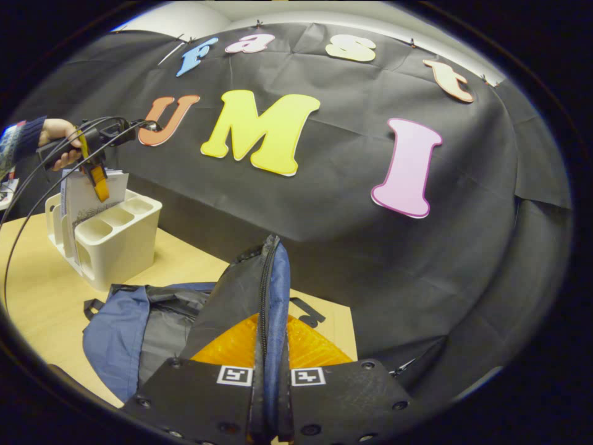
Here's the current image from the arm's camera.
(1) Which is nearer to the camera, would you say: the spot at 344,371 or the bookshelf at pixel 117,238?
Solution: The spot at 344,371.
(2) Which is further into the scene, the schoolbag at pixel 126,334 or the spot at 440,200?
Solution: The spot at 440,200.
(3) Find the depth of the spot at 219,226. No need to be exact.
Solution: 24 inches.
